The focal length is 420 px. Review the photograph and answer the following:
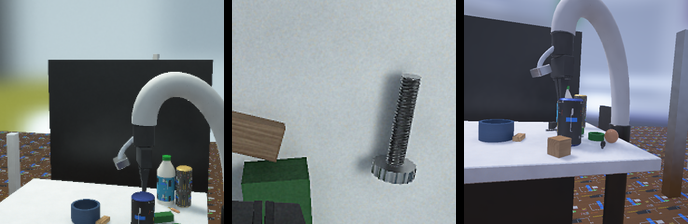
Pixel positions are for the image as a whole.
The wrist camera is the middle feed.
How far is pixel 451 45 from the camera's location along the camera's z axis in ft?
0.631

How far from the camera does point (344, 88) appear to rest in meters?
0.192

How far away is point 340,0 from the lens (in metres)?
0.179

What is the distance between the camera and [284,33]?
0.179 metres

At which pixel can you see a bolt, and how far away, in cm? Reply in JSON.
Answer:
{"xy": [395, 159], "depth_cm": 19.3}

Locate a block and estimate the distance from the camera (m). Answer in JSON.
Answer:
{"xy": [244, 134], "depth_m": 0.182}

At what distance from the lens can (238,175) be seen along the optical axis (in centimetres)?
19.8

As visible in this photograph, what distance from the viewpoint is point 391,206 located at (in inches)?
8.53
